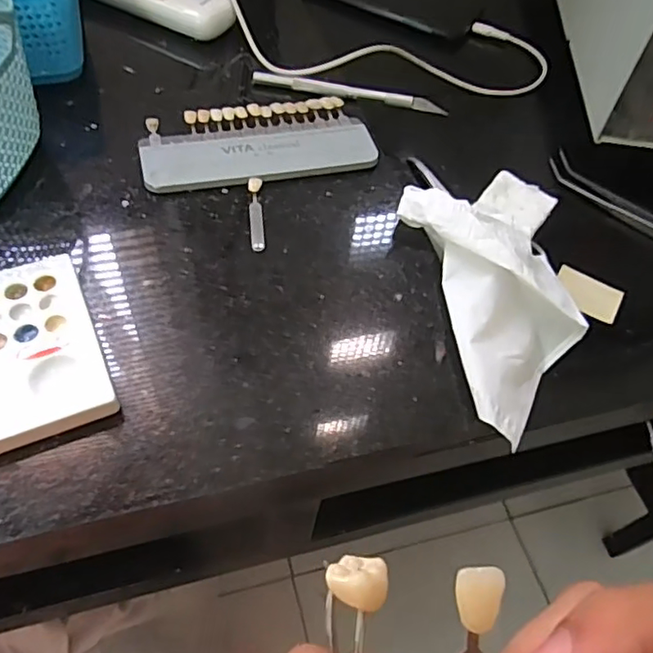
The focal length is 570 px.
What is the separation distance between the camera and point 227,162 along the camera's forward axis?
1.183 ft

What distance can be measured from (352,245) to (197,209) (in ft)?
0.31

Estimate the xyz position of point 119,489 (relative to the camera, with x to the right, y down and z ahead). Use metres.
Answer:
(-0.087, 0.069, 0.237)

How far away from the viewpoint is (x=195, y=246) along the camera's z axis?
324mm

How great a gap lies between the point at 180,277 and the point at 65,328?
6.4 centimetres

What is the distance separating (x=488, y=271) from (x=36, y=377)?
23.2 centimetres

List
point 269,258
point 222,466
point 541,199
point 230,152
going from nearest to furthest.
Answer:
point 222,466
point 269,258
point 230,152
point 541,199

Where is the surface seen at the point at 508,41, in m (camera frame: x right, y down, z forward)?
(0.168, -0.263, 0.540)

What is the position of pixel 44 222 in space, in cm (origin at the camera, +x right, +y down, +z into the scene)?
(-16.0, -5.8, 32.1)

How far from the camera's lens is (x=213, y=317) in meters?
0.29

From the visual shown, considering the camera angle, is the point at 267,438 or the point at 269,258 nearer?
the point at 267,438

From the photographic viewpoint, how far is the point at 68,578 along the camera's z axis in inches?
12.97

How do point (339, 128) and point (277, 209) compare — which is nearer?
point (277, 209)

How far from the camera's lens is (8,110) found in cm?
31.3

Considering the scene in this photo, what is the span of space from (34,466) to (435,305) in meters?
0.21

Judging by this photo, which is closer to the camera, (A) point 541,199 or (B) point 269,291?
(B) point 269,291

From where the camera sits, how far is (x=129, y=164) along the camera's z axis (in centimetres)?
35.6

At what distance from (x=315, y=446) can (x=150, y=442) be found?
0.242ft

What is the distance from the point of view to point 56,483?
0.24 m

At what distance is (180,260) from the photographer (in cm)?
31.4

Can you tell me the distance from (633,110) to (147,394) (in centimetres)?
36.4

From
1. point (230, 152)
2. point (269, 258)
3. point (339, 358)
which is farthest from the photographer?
point (230, 152)

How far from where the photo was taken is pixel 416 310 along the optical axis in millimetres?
312
